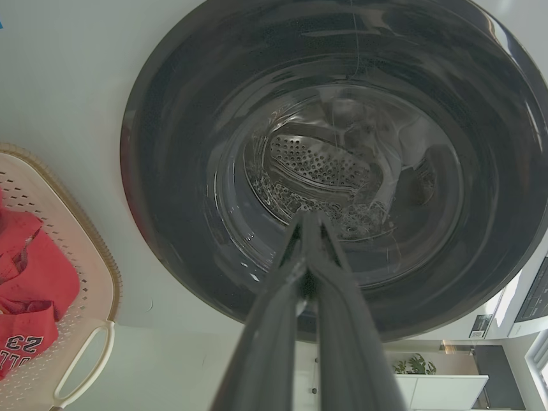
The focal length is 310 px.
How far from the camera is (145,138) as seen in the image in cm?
34.8

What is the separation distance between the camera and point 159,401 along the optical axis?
0.873 metres

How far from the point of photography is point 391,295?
0.435 meters

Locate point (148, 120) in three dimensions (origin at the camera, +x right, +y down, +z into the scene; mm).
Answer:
(-129, -88, 335)

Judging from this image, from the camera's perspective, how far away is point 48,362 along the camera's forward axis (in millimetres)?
419

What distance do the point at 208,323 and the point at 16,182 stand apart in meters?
0.358

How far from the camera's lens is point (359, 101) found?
319 millimetres

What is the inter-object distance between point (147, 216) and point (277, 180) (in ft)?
0.560

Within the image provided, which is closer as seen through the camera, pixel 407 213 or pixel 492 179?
pixel 492 179

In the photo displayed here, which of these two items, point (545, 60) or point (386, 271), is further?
point (386, 271)

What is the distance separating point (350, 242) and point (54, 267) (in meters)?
0.407

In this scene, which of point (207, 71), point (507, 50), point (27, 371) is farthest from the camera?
point (27, 371)

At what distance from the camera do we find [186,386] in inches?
40.02

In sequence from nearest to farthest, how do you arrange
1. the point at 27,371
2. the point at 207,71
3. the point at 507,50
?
the point at 507,50 → the point at 207,71 → the point at 27,371

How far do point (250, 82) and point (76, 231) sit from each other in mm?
304

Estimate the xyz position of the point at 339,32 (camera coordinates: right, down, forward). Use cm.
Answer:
(5.7, -15.0, 26.5)

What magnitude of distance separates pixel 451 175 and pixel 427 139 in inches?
1.98

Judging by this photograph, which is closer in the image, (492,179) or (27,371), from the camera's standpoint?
(492,179)

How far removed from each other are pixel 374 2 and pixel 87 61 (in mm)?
289

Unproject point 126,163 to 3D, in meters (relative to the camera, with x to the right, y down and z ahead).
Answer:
(-0.164, -0.047, 0.363)

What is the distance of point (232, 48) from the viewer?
29.1cm

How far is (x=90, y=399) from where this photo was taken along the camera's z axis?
0.660 metres

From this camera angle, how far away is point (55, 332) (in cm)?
42.9
